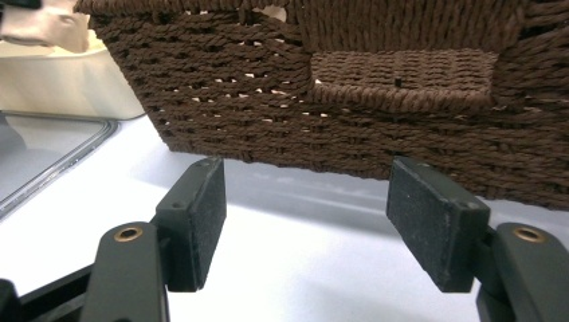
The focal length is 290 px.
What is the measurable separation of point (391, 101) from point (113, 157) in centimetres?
24.0

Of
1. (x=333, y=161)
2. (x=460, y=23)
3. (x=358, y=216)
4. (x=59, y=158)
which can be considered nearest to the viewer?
(x=460, y=23)

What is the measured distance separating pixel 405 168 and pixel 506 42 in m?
0.063

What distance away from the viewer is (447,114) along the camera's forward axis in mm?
138

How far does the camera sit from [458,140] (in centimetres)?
14.4

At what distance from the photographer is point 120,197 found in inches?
8.53

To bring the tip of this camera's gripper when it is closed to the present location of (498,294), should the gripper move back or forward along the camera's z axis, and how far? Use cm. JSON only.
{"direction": "back", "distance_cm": 5.1}

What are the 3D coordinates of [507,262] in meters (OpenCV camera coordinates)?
(0.044, 0.020, 0.057)

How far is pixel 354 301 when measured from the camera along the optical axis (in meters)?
0.129

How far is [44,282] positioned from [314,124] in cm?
18.4

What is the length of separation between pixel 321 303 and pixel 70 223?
0.184 meters

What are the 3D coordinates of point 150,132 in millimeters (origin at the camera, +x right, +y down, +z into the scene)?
(-130, -29, 286)

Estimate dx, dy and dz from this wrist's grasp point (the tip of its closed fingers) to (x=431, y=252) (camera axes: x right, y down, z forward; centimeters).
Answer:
(3.1, 1.6, -3.5)

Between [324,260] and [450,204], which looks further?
[324,260]

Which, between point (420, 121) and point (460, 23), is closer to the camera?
point (460, 23)

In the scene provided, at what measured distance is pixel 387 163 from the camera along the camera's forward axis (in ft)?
0.561

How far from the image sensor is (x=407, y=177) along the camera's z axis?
0.296 feet

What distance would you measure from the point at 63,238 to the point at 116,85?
158 millimetres

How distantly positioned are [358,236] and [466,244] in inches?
3.46

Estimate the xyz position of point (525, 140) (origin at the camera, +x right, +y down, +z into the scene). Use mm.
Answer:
(110, -10, 131)

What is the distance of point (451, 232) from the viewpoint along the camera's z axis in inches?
2.73

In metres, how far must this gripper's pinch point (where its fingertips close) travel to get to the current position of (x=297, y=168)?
0.092

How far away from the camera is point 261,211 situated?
18.1cm

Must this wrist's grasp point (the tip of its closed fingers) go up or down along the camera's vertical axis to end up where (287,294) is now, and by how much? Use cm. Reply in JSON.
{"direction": "down", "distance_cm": 5.5}

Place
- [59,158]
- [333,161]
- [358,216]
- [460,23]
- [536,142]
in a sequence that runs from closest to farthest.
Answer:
1. [460,23]
2. [536,142]
3. [358,216]
4. [333,161]
5. [59,158]

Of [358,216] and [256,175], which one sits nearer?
[358,216]

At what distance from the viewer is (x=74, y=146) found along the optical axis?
0.290m
